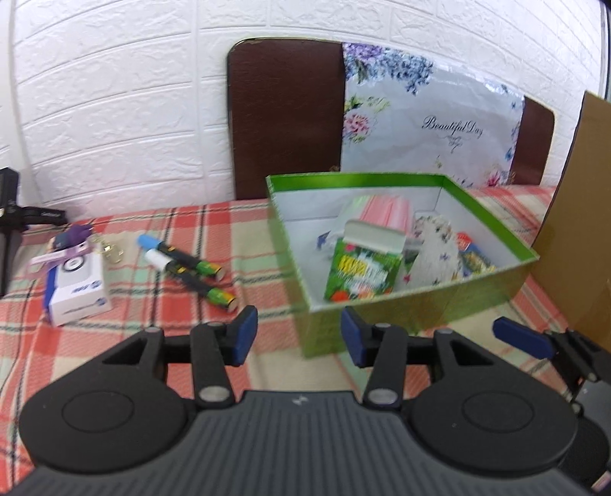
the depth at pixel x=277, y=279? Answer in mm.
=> It's 299 millimeters away.
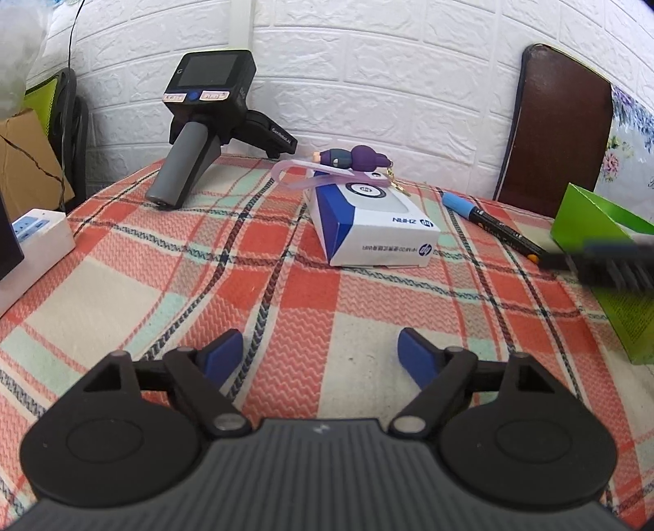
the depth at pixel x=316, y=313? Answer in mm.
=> It's 164 millimeters away.
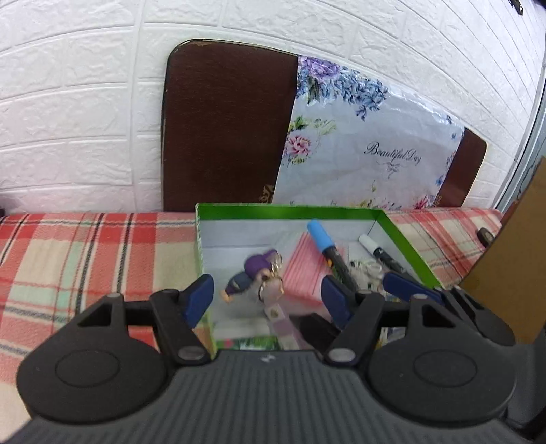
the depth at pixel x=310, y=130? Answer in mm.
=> It's 349 millimeters away.
